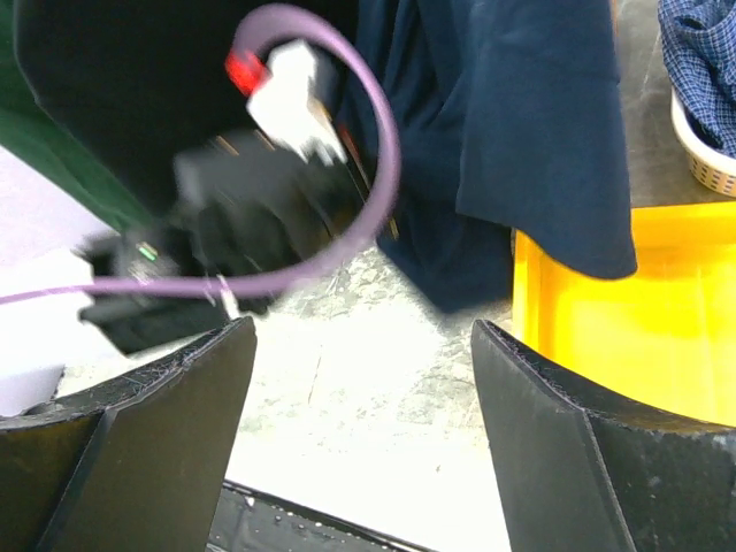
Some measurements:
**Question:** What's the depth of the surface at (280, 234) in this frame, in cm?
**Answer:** That's 26.8 cm.

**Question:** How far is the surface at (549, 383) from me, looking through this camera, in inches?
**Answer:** 3.5 in or so.

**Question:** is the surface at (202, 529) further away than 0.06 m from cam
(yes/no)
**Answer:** yes

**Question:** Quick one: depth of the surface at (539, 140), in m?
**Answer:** It's about 0.277 m away.

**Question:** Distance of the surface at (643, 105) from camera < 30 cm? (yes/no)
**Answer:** no

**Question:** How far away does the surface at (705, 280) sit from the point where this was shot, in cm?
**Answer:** 41.2 cm.

